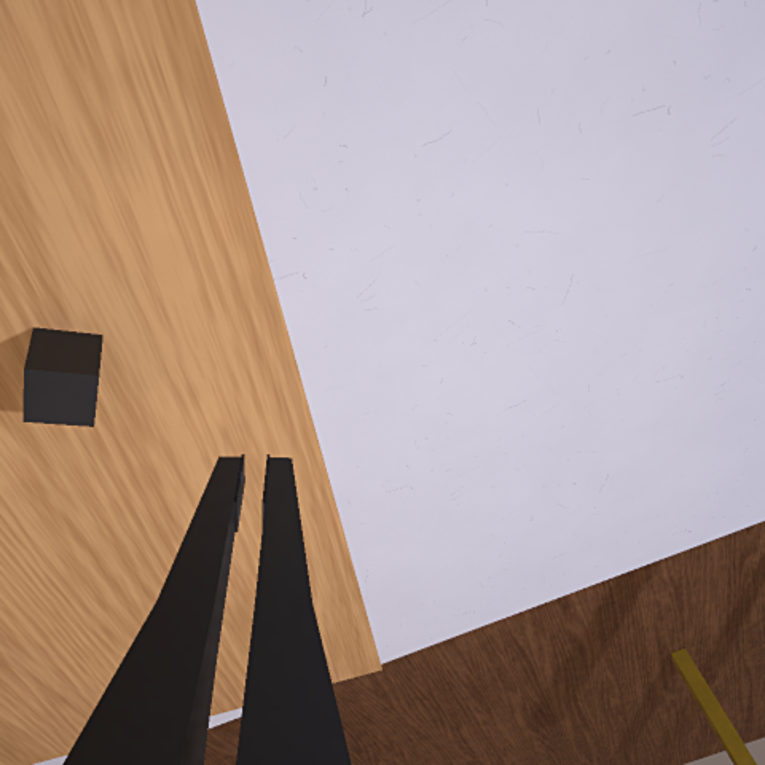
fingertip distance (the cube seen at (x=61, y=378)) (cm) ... 13.9
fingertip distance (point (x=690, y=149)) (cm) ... 23.9
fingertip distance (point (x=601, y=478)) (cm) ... 32.2
